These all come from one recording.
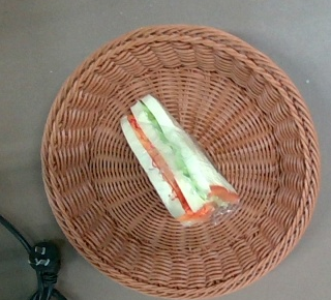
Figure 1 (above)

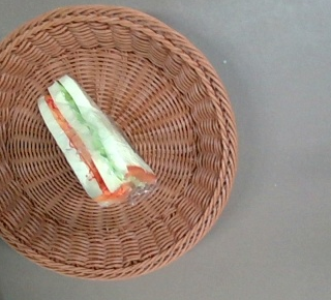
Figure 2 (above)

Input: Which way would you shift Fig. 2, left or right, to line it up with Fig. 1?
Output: right
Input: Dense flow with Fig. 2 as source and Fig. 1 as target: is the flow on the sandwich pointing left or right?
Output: right
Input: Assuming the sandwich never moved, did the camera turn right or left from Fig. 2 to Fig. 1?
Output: left
